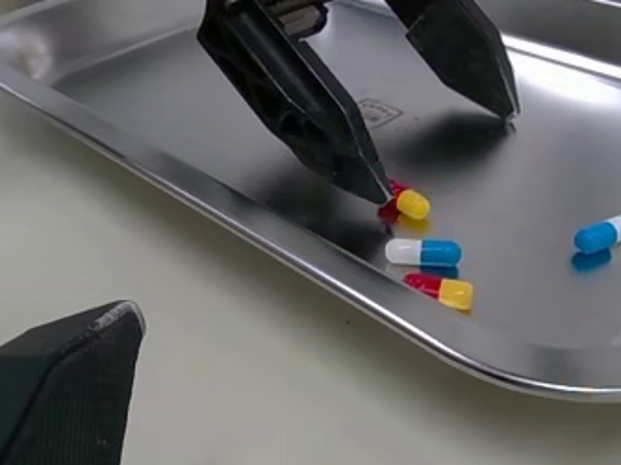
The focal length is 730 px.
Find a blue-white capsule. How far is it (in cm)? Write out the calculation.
Pixel: (423, 252)
Endpoints: (384, 252), (460, 252)
Span in the image = 460 - 384 = 76 px
Actual span ≈ 2.1 cm
Distance = focal length · actual span / span in the image = 730 · 2.1 / 76 = 20.2 cm
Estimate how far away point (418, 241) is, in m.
0.203
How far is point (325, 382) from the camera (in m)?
0.176
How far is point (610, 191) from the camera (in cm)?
23.0
